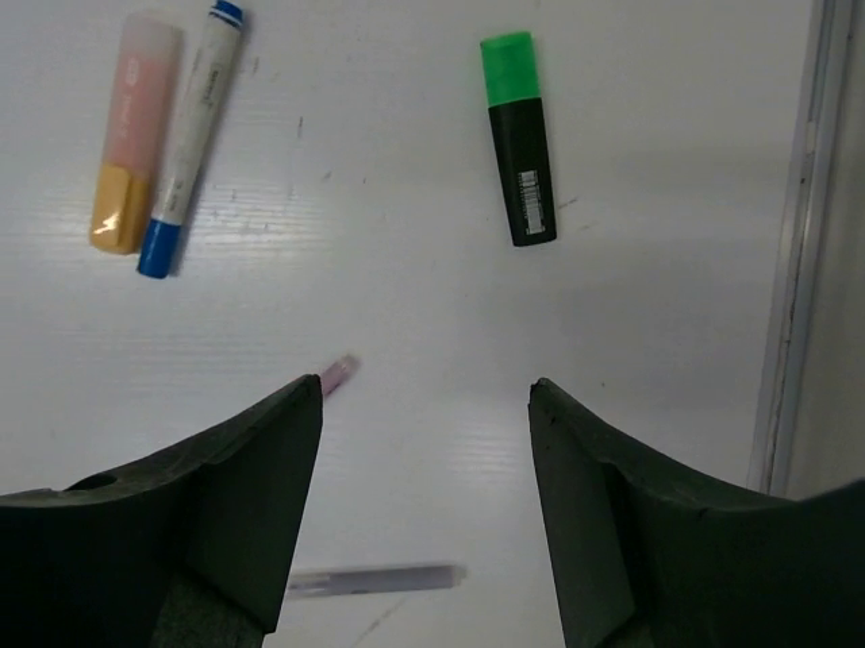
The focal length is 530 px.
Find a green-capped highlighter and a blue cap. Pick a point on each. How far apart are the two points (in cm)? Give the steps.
Green-capped highlighter: at (508, 54), depth ≈ 25.9 cm
Blue cap: at (160, 242), depth ≈ 27.4 cm
Offset across the image ≈ 20.1 cm
Depth offset = 27.4 − 25.9 = 1.5 cm
Distance = √(offset across the image² + depth offset²) = √(20.1² + 1.5²) = 20.2 cm
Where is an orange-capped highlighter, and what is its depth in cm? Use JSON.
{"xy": [145, 74], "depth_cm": 26.7}
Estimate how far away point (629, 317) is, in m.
0.303
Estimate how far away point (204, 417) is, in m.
0.306
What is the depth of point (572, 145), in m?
0.283
